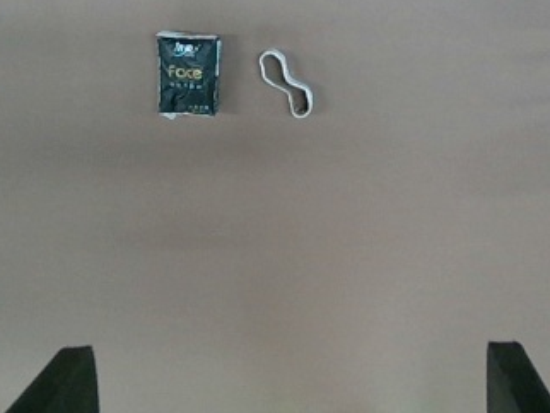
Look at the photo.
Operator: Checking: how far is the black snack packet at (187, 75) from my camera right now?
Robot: 0.588 metres.
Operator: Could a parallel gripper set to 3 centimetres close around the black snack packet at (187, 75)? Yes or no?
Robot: No.
